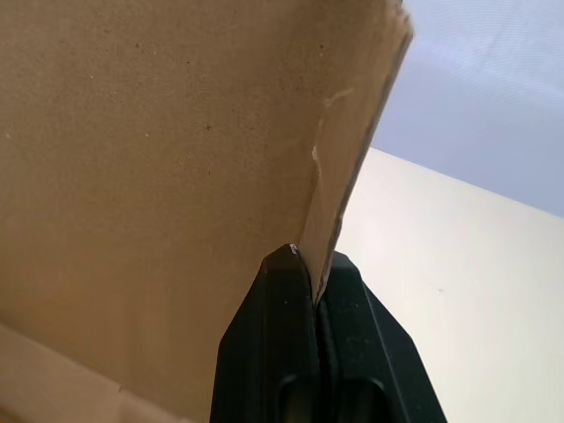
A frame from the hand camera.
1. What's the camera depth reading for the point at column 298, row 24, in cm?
around 8 centimeters
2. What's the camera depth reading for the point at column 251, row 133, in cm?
around 10 centimeters
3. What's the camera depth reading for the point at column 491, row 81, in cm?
around 60 centimeters
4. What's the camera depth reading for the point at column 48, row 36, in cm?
around 11 centimeters
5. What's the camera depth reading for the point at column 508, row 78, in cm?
around 59 centimeters
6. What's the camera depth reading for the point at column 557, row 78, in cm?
around 56 centimeters
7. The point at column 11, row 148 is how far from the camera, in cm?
around 13 centimeters
